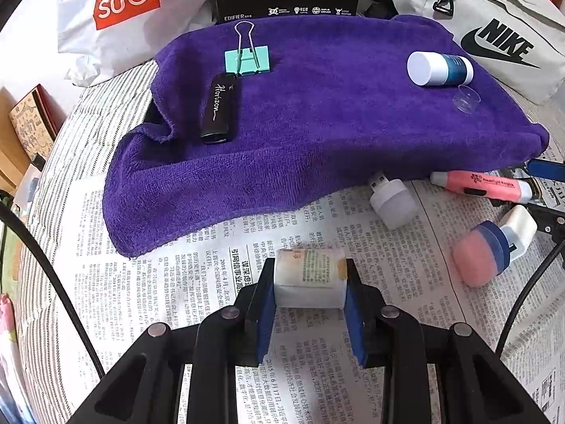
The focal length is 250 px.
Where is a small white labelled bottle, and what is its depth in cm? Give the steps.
Pixel: (308, 276)
Endpoints: (273, 278), (347, 279)
Apparent size = √((347 - 273)² + (279 - 278)²) = 74 px
Real size ≈ 3.2 cm
Depth = focal length · real size / apparent size = 250 · 3.2 / 74 = 10.8 cm
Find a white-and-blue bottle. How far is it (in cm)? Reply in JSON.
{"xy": [438, 68], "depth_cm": 18.6}
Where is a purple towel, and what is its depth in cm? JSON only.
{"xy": [312, 117], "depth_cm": 17.5}
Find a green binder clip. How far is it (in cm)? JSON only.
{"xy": [248, 60], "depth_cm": 19.6}
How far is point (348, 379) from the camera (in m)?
0.098
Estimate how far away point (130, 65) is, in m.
0.224
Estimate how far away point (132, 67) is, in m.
0.230
